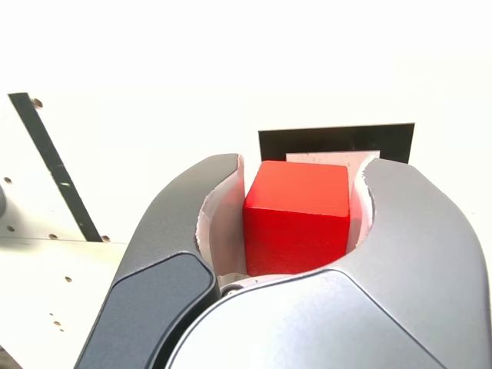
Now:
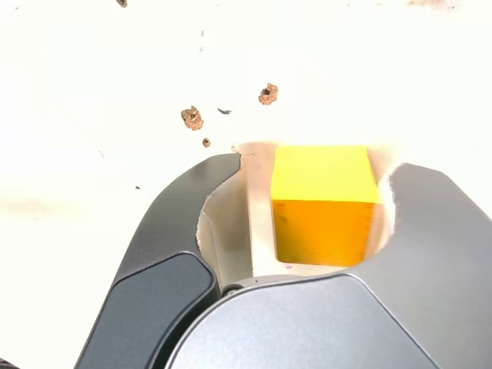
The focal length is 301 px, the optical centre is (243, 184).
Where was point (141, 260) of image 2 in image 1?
on the gripper
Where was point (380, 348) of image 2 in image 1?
on the gripper
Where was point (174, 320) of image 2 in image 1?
on the gripper
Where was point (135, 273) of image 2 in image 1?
on the gripper
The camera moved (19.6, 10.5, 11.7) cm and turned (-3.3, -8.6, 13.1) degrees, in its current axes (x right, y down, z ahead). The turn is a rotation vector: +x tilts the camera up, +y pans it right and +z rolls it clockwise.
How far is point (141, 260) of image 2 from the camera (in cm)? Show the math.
In image 1: it moves with the camera, so can't triangulate
Estimated depth ≈ 7.5 cm
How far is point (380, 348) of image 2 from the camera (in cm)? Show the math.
In image 1: it moves with the camera, so can't triangulate
Estimated depth ≈ 5.0 cm
